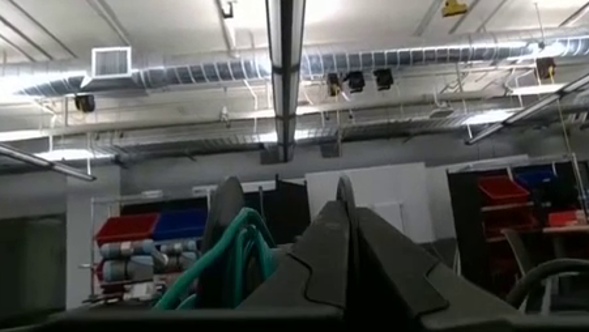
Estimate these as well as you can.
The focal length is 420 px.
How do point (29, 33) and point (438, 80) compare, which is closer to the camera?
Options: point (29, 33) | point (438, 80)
point (29, 33)

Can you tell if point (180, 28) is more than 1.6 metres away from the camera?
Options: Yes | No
Yes

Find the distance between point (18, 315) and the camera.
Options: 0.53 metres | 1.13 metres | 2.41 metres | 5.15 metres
5.15 metres

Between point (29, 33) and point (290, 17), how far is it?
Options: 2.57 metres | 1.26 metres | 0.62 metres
2.57 metres

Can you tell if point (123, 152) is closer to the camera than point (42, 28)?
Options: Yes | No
No

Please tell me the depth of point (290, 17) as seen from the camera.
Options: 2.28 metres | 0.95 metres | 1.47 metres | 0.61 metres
2.28 metres

